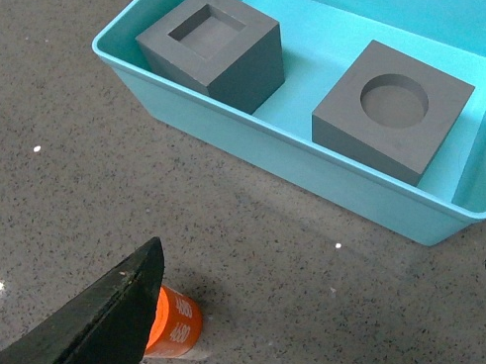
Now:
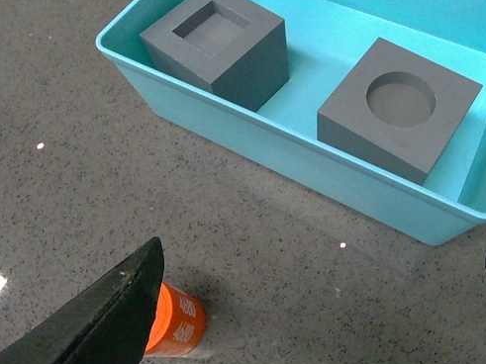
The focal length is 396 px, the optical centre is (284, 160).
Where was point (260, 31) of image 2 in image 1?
[256, 33]
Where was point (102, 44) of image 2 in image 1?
[98, 47]
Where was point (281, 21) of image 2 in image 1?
[276, 24]
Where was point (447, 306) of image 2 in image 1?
[442, 305]
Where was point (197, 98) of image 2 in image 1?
[193, 100]
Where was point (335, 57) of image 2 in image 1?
[329, 60]
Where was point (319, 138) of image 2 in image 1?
[314, 140]
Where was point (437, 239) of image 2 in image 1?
[431, 239]
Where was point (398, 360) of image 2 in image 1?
[393, 359]
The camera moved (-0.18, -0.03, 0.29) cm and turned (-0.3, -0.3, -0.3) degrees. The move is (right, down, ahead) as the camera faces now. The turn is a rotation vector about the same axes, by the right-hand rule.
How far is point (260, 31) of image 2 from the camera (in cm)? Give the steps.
In image 1: (256, 33)
Lens distortion: small
Corrected for the turn = (256, 33) rotated by (0.3, 0.3, 0.3) degrees = (259, 31)
Parallax in x = 259 − 260 = -1 px, too small to triangulate
Depth by eye ≈ 33.1 cm
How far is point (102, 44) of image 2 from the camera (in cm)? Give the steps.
In image 1: (98, 47)
Lens distortion: small
Corrected for the turn = (98, 47) rotated by (0.3, 0.3, 0.3) degrees = (101, 44)
Parallax in x = 101 − 102 = -1 px, too small to triangulate
Depth by eye ≈ 31.2 cm
